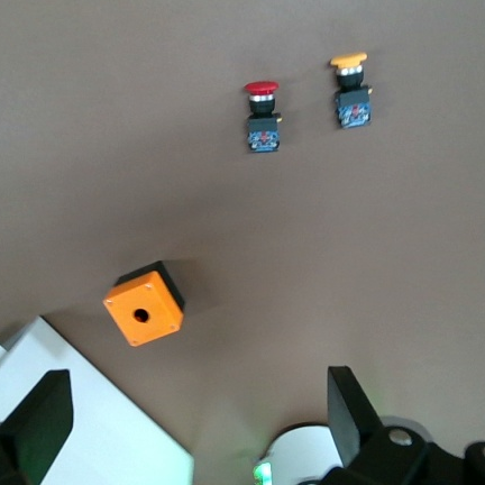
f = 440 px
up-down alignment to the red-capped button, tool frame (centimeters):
up 16.7
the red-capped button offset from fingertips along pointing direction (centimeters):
34.3
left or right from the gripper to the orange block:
left
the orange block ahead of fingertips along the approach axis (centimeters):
38.0
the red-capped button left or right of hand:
right
